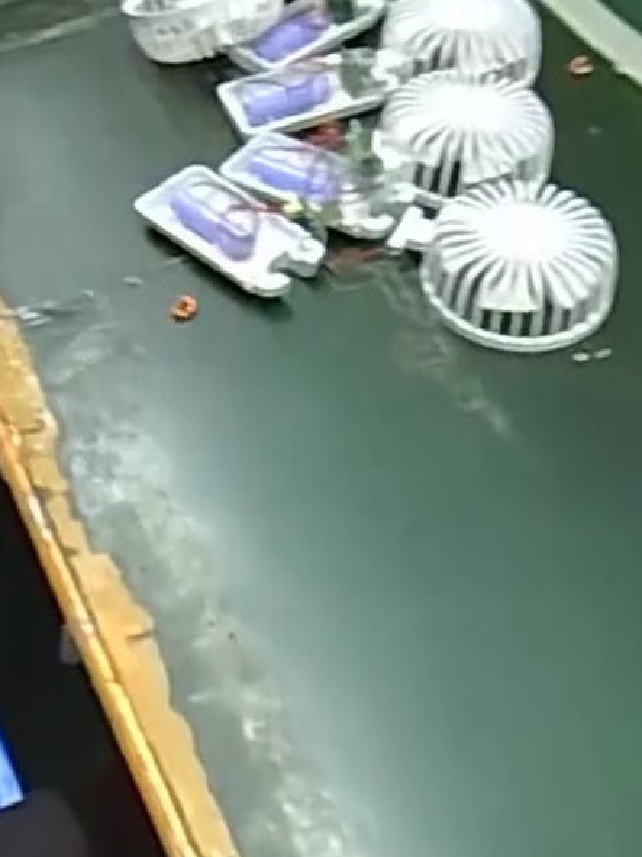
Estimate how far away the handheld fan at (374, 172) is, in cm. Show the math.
Opposite edges: (248, 190), (535, 92)
Physical size: about 15.7 cm
Size in pixels = sqrt((535 - 248)^2 + (190 - 92)^2) = 303 px
Focal length: about 1150 px
Depth = focal length * physical size / size in pixels = 1150 * 15.7 / 303 = 59.6 cm
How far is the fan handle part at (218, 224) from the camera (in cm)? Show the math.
Opposite edges: (159, 184), (307, 278)
Physical size: about 8.9 cm
Size in pixels = sqrt((307 - 159)^2 + (278 - 184)^2) = 175 px
Depth = focal length * physical size / size in pixels = 1150 * 8.9 / 175 = 58.5 cm
